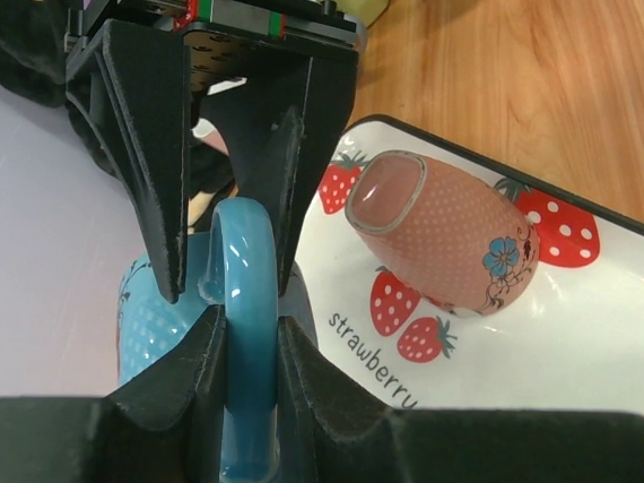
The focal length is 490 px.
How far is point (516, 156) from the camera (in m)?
0.335
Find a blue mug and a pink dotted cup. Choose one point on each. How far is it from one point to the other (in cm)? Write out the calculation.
Blue mug: at (244, 239), depth ~ 13.5 cm
Pink dotted cup: at (447, 227), depth ~ 25.7 cm
Offset across the image ~ 10.5 cm
Depth offset = 25.7 - 13.5 = 12.2 cm
Straight-line distance = sqrt(offset across the image**2 + depth offset**2) = sqrt(10.5**2 + 12.2**2) = 16.1 cm
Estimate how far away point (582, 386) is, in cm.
25.2
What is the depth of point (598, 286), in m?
0.264
